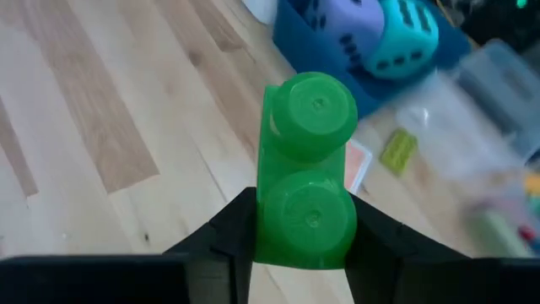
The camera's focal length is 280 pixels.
Question: From where this photo was taken, how far away is the bright green brick at pixel <305, 172>?
A. 80 mm B. 43 mm C. 150 mm
Answer: A

Question: To grasp the bright green brick at pixel <305, 172>, what opening width is needed?
A. 56 mm B. 28 mm C. 39 mm
Answer: B

Question: Along whichever side is longest, how long is the bright green brick at pixel <305, 172>?
A. 29 mm B. 58 mm
Answer: B

